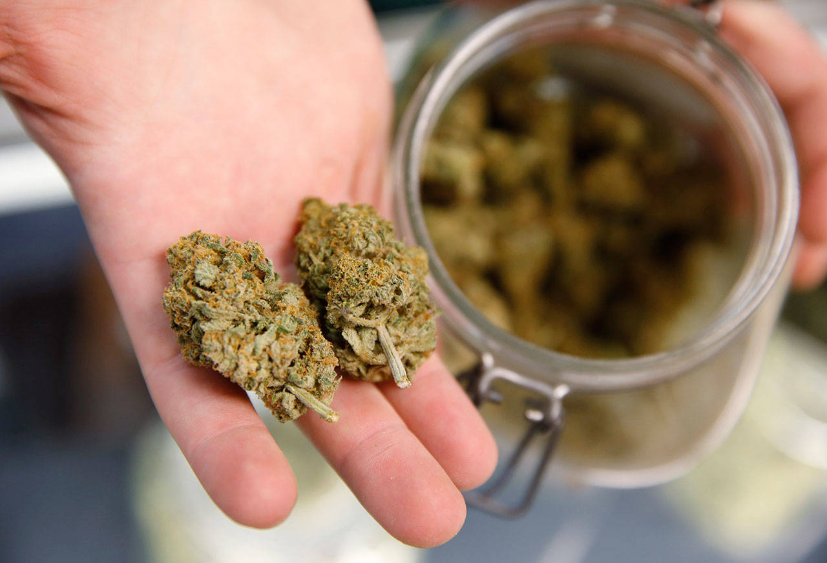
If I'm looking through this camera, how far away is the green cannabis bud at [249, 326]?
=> 154mm
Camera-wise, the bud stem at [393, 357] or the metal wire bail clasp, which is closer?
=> The bud stem
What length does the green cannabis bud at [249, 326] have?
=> 47mm
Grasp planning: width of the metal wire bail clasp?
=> 22mm
